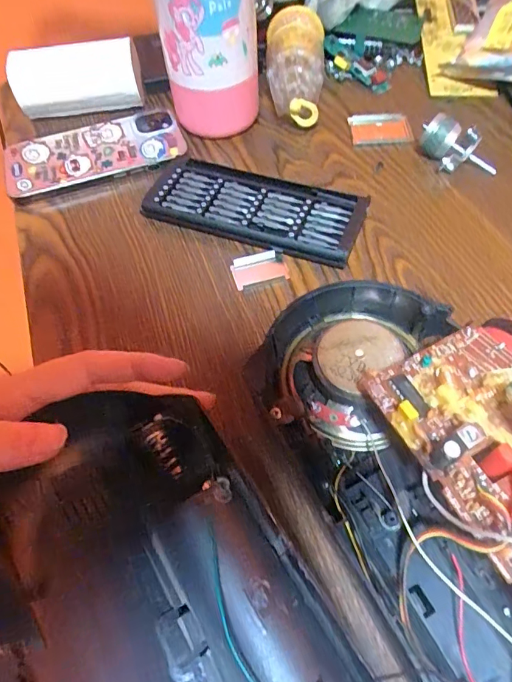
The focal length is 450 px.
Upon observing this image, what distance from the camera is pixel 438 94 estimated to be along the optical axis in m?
0.38

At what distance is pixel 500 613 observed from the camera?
0.16m

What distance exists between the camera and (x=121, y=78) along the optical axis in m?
0.43

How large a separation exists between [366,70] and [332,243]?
0.698ft

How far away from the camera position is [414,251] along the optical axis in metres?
0.31

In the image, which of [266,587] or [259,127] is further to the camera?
[259,127]

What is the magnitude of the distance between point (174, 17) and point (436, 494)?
0.31 metres

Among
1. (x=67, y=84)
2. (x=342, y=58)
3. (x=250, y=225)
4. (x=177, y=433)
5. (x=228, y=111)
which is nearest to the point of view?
(x=177, y=433)

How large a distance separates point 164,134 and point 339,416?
27.4 centimetres

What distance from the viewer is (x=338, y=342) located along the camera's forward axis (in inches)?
8.30

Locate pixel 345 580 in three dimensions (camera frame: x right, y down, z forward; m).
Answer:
(0.040, 0.108, 0.202)

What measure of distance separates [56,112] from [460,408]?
40.1 centimetres

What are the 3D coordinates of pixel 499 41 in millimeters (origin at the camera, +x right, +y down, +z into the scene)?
(207, -255, 381)

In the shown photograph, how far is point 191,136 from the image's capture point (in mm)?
376

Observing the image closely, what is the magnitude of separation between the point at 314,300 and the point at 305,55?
0.795ft

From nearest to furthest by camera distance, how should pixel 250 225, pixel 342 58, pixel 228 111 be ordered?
pixel 250 225 < pixel 228 111 < pixel 342 58

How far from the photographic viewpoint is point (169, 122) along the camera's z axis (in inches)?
14.45

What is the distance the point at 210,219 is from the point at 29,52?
0.764 feet

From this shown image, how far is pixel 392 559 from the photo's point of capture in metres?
0.18

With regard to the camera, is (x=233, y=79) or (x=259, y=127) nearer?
(x=233, y=79)

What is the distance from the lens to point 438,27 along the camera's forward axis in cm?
40.9

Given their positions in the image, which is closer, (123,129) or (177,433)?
(177,433)

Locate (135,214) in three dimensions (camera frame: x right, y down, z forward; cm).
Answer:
(-9.0, -9.4, 33.3)
